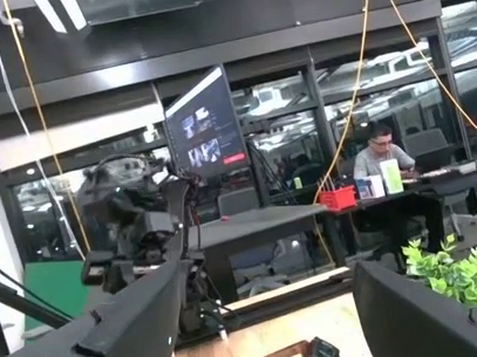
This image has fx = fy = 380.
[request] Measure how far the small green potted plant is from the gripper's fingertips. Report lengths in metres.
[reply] 0.324
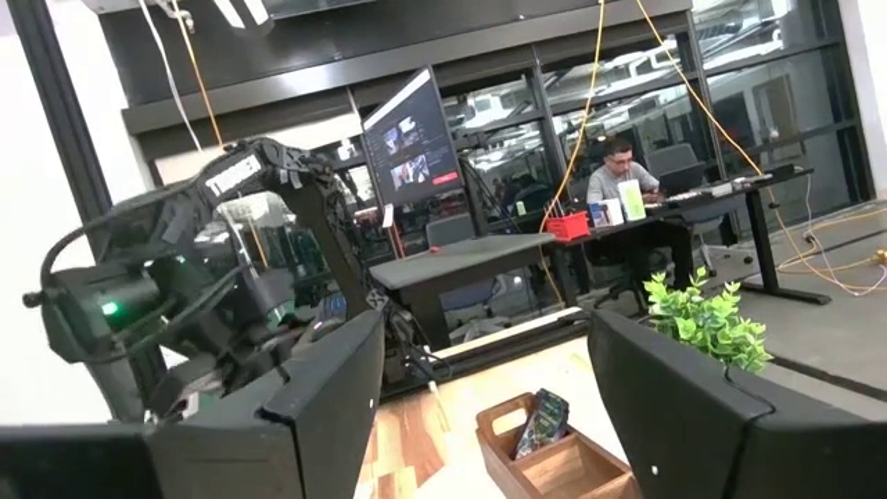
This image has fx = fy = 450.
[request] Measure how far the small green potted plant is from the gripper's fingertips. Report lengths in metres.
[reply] 0.317
